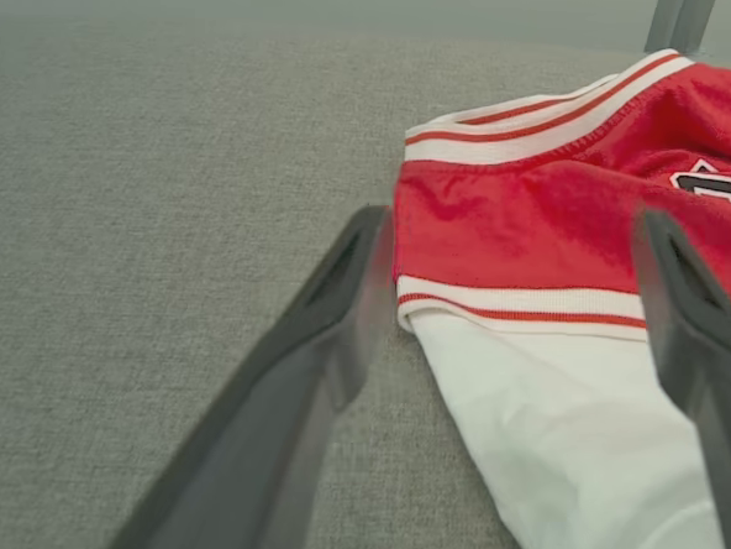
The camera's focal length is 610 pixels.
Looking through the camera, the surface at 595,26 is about 65.7 cm away.
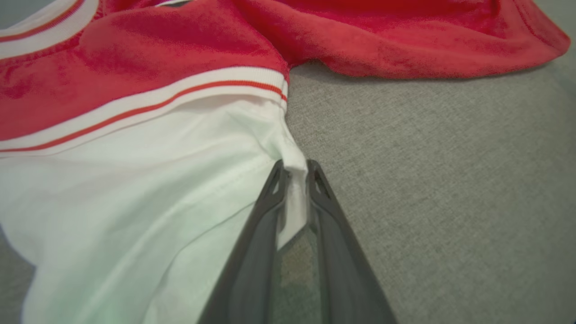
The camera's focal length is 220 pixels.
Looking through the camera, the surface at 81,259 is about 8.2 cm away.
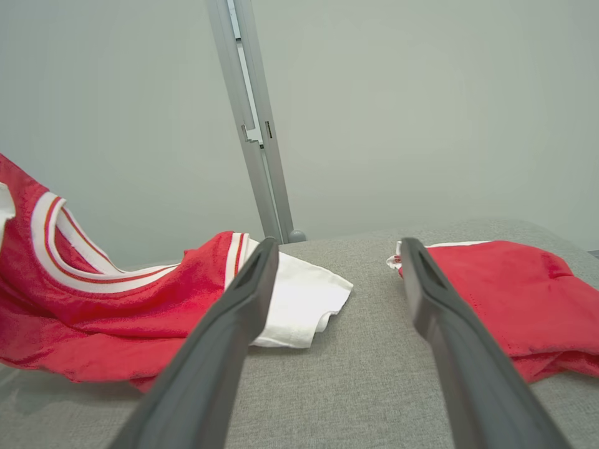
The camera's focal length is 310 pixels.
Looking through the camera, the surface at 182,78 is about 62.1 cm away.
